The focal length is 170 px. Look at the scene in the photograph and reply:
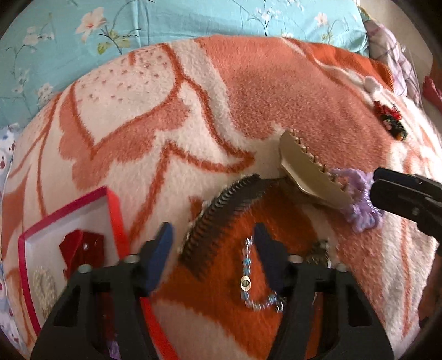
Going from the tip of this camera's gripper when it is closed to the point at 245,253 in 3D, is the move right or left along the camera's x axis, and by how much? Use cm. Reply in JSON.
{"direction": "right", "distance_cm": 2.9}

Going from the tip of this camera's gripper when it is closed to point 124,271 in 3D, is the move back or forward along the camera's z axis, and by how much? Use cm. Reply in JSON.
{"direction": "back", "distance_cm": 6.6}

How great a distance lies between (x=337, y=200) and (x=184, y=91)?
24.4 centimetres

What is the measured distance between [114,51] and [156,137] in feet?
0.722

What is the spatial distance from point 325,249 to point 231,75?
0.278m

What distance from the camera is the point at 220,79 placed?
0.781 feet

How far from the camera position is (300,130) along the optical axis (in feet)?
0.652

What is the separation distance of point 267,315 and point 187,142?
203 millimetres

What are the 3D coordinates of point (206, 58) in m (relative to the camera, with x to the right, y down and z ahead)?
(-0.011, -0.205, 0.230)

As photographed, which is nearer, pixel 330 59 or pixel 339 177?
pixel 339 177

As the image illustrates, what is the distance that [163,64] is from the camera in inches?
8.83

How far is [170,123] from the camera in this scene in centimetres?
20.8

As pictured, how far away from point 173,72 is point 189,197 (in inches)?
8.13

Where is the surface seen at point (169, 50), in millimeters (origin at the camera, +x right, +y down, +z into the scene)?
(-74, -218, 214)

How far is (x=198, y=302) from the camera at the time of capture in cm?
11.9

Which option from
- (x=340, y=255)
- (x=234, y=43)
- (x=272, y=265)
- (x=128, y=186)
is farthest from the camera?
(x=234, y=43)

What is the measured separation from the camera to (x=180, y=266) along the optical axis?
0.136 meters

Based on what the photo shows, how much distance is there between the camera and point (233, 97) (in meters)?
0.229

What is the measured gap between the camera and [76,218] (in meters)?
0.147

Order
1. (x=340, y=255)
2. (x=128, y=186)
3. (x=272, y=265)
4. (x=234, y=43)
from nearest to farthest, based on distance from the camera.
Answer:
(x=272, y=265), (x=340, y=255), (x=128, y=186), (x=234, y=43)

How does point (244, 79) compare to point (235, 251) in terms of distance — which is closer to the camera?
point (235, 251)

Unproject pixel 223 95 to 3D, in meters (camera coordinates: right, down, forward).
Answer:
(0.016, -0.127, 0.230)

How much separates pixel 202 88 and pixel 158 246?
0.235 meters

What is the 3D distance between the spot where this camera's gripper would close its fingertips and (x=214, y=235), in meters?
0.008

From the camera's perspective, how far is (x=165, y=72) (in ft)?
0.752

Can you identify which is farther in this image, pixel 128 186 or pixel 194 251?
pixel 128 186

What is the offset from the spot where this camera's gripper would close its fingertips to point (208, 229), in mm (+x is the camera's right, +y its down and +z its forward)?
(-4, 5, 6)
